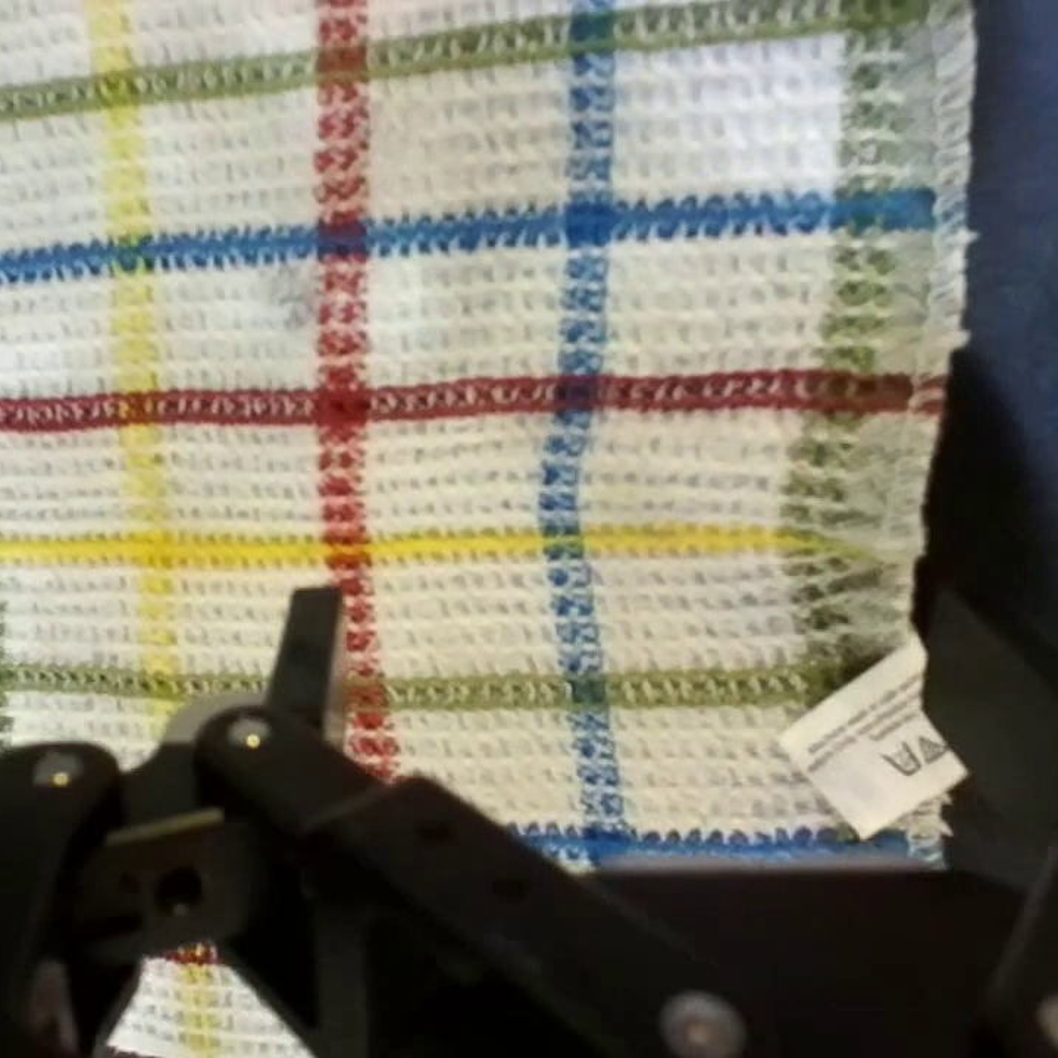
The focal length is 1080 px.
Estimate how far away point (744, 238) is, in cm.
17.5
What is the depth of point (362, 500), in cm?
19.9
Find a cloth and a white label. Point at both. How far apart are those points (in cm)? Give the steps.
Cloth: pixel (451, 485), depth ≈ 19.5 cm
White label: pixel (877, 744), depth ≈ 17.9 cm
Offset across the image ≈ 8.3 cm
Depth offset = 19.5 - 17.9 = 1.6 cm
Distance = √(offset across the image² + depth offset²) = √(8.3² + 1.6²) = 8.5 cm
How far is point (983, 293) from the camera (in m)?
0.169
